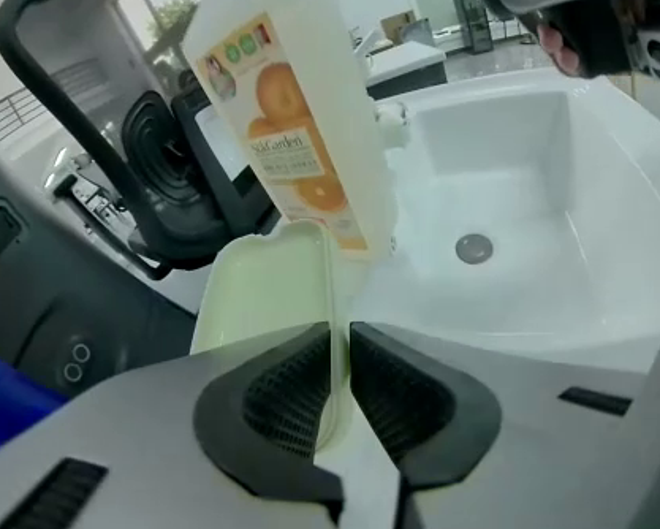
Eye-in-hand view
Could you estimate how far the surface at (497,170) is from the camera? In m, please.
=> 0.37 meters
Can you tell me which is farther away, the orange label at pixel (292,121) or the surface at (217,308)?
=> The surface at (217,308)
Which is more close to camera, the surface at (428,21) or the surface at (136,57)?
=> The surface at (136,57)
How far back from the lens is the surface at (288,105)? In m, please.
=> 0.12 meters
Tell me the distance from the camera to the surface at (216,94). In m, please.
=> 0.12 meters
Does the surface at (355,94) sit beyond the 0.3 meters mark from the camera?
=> Nope
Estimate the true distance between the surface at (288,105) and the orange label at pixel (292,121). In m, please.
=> 0.01 meters
